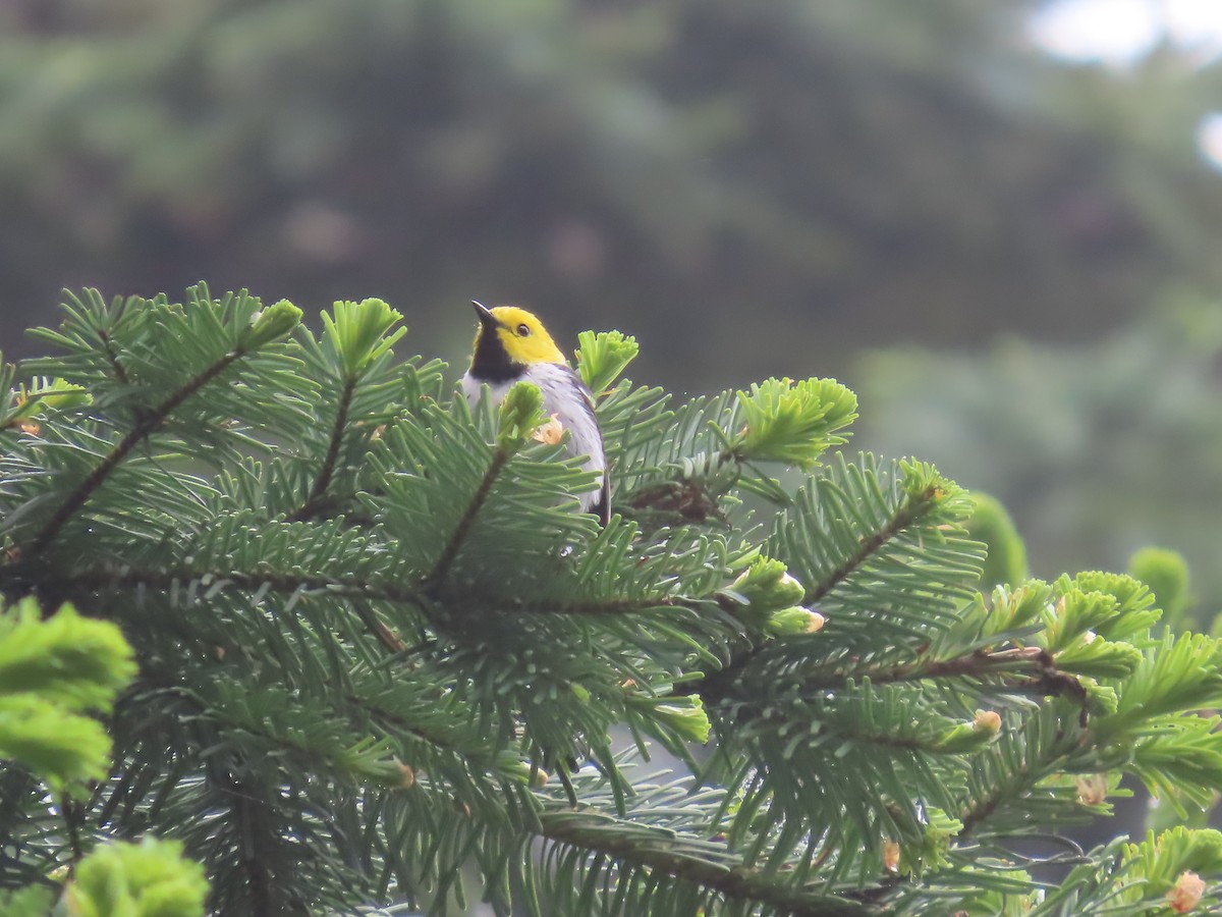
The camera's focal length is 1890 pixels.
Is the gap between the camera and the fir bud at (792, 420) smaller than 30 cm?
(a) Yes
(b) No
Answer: b
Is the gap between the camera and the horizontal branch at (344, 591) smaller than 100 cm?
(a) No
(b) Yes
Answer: b
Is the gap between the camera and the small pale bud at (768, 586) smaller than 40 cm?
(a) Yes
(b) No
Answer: b
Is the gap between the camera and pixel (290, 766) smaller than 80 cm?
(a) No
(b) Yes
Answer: b
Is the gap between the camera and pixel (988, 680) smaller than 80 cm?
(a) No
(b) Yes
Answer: b
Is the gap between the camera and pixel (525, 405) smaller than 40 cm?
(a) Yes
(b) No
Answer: b
